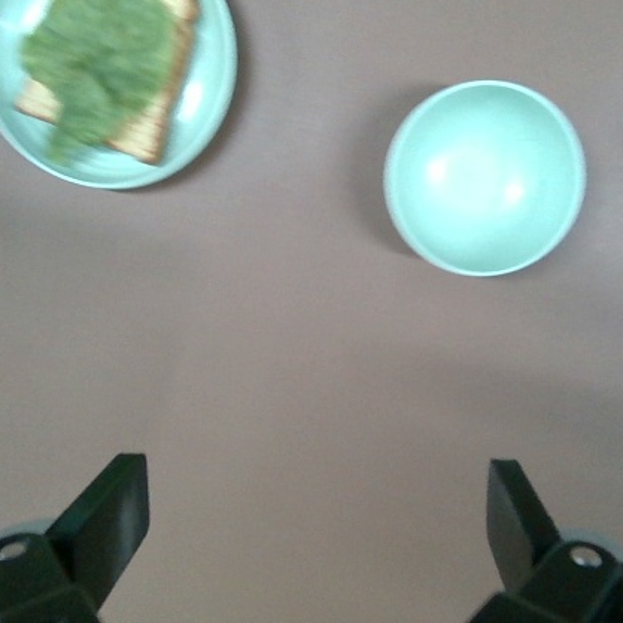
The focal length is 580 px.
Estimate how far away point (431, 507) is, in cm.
49.7
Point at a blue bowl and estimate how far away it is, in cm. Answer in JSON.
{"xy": [485, 175], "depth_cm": 44.2}
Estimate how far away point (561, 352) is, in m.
0.473
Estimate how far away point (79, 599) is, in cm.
8.5
